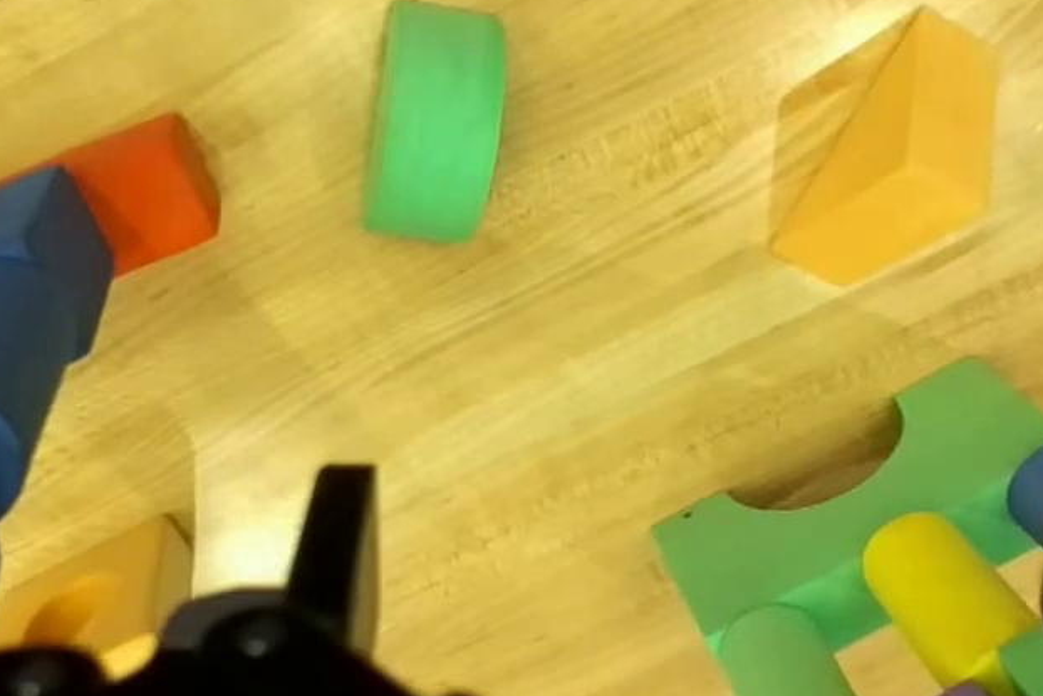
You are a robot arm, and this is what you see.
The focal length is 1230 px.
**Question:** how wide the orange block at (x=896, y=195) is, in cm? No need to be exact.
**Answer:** 6

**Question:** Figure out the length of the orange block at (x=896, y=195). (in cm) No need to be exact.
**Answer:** 10

